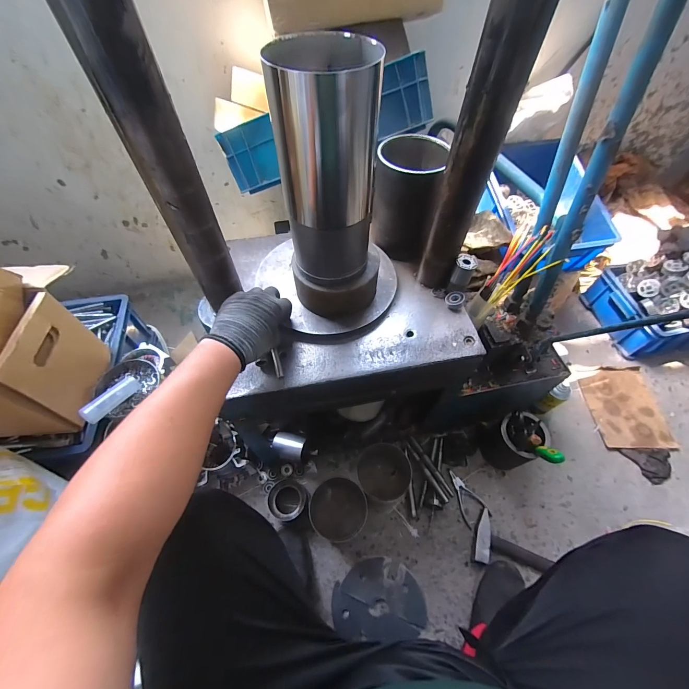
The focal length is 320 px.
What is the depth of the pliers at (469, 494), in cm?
80.3
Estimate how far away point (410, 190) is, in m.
0.558
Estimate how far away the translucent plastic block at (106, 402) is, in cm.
61.4
